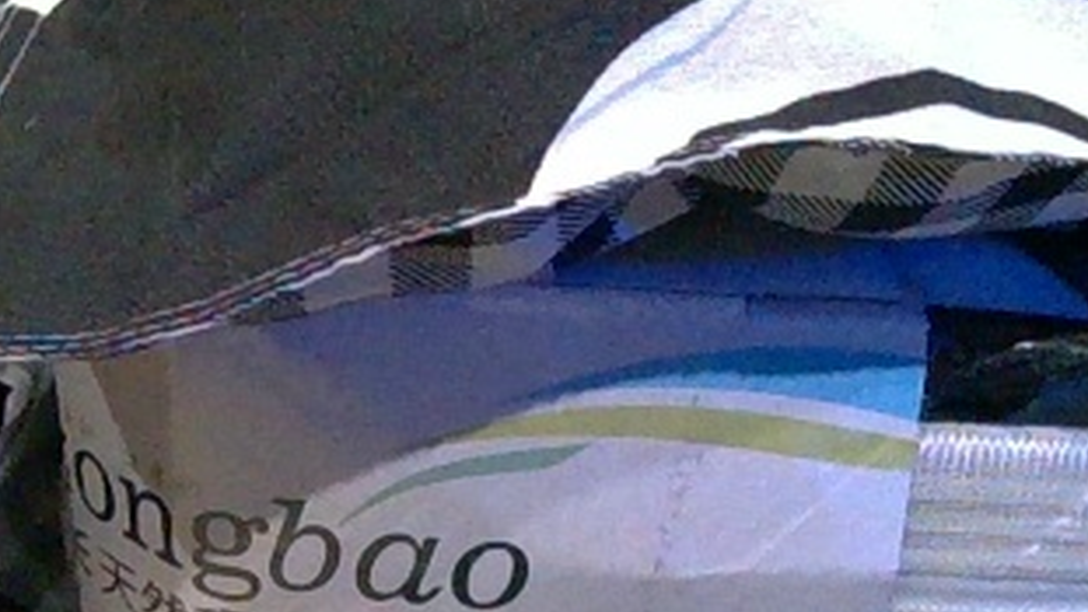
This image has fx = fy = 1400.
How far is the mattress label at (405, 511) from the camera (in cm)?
20.0
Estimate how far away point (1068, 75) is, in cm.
17.1
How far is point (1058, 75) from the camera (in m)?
0.171
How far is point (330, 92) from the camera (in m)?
0.180
